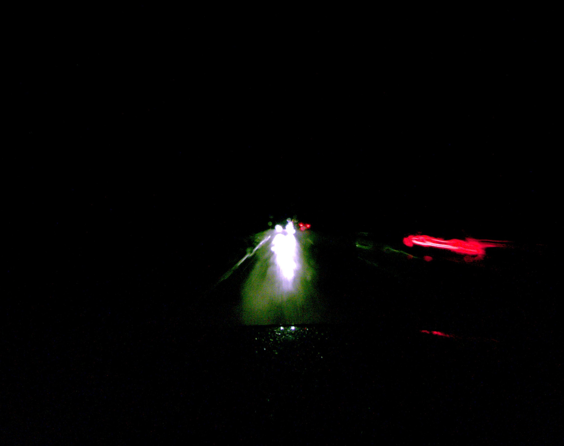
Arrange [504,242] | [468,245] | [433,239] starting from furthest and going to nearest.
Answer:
[433,239]
[468,245]
[504,242]

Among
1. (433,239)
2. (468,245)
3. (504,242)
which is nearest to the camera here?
(504,242)

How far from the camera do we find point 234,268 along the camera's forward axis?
6831 mm

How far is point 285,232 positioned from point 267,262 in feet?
66.0

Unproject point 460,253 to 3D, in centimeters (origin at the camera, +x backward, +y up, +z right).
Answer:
(-346, -50, 311)

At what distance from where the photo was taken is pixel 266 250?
39.1ft

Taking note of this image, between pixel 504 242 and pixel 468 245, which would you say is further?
pixel 468 245

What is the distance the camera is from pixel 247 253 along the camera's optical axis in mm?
9938

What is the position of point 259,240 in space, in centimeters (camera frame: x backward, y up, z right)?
(-1580, -124, -187)

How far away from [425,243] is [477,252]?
1273 millimetres

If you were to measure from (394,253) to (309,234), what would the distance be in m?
21.2

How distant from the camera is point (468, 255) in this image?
10.8 ft

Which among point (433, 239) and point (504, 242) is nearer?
point (504, 242)

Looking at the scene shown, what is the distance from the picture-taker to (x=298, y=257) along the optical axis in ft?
30.3

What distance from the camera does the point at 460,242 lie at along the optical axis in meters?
3.46

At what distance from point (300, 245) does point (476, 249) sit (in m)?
10.8

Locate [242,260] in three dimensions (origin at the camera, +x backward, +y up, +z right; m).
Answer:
(-8.24, -1.47, -1.68)

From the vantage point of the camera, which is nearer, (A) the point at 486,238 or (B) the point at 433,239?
(A) the point at 486,238

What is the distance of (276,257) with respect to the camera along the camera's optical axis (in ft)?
31.1

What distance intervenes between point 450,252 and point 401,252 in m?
1.43

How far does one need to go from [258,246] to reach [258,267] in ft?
19.1

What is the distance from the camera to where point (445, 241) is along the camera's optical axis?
12.7 feet

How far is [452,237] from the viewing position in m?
3.80
